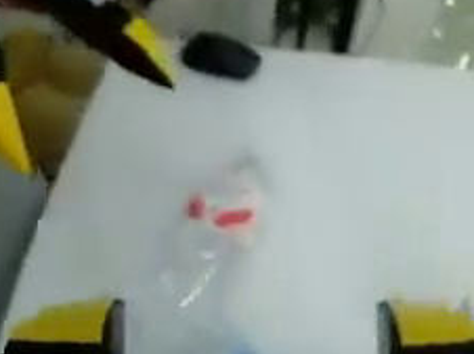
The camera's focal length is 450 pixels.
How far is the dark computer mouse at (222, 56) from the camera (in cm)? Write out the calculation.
Real size ~ 9.4 cm
Opposite edges: (184, 46), (259, 67)
Apparent size = sqrt((259 - 184)**2 + (67 - 46)**2) = 78 px
Distance from the camera = focal length * real size / apparent size = 450 * 9.4 / 78 = 54.2 cm
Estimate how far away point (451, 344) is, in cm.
7.8
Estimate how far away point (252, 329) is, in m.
0.260
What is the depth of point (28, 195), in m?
0.322
